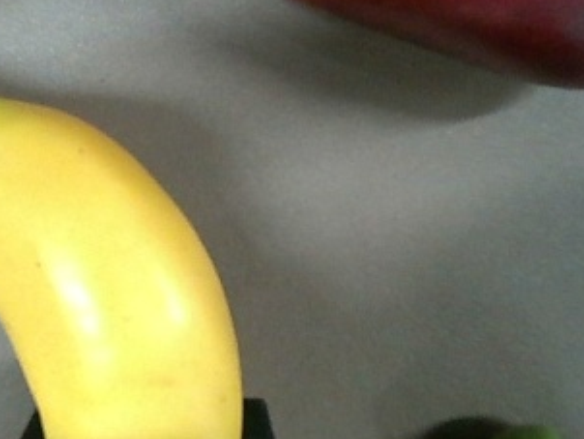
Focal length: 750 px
1. Let me know the depth of the curved yellow banana at pixel (97, 333).
12.0 cm
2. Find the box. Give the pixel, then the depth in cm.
no box visible
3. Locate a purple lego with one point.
no purple lego visible
